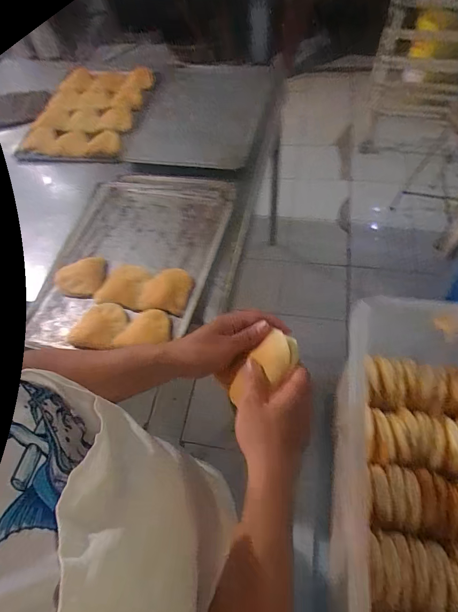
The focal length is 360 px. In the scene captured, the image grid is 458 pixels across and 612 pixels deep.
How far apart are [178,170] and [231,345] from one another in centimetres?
63.5

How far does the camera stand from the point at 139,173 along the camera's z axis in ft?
3.113

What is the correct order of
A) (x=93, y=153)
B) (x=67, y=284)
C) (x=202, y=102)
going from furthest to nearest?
1. (x=202, y=102)
2. (x=93, y=153)
3. (x=67, y=284)

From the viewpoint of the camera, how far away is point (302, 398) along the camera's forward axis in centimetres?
36.8

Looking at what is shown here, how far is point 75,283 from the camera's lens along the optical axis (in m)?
0.757

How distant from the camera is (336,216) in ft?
6.626

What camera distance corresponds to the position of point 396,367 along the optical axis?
0.656 metres

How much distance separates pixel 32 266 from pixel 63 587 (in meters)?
0.774

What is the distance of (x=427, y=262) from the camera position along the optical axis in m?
1.704

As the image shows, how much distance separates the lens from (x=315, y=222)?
6.221 ft

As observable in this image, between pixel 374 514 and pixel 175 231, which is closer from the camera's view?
pixel 374 514

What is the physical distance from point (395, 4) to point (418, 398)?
1.997 meters

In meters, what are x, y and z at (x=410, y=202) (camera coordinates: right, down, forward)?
(0.930, -0.529, 1.846)

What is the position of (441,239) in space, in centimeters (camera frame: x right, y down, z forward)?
(101.5, -31.9, 171.9)

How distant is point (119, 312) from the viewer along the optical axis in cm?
70.8

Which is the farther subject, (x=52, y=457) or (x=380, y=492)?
(x=380, y=492)

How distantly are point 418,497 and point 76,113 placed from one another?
4.150ft

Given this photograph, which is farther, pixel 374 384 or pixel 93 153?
pixel 93 153

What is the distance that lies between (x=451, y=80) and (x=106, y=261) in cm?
215.0

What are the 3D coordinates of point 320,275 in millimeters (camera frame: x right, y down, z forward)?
(458, -154, 1795)

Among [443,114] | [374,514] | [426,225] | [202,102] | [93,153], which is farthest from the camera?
[443,114]

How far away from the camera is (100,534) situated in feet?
0.779

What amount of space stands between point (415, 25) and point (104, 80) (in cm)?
156.7
